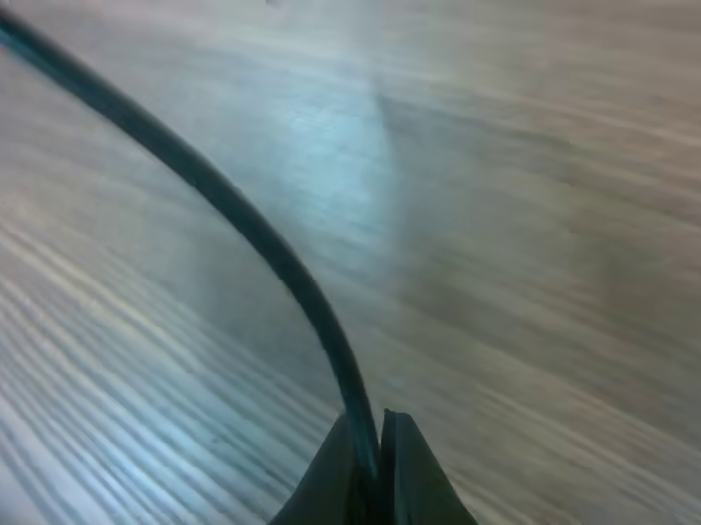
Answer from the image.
Query: Give the depth of point x=444, y=353 relative to the camera. Use centimeters. Round it.
Result: 17 centimetres
Query: Give the depth of point x=603, y=391 relative to the camera. Use centimeters. Round it.
Result: 15 centimetres
Query: Give the depth of point x=79, y=212 relative to the camera. Use centimeters. Round it.
Result: 26 centimetres
Query: Give the depth of point x=194, y=220 relative to the camera. Use centimeters. Round it.
Result: 23 centimetres
Query: Give the depth of point x=339, y=410 relative to the camera. Use centimeters. Round it.
Result: 18 centimetres
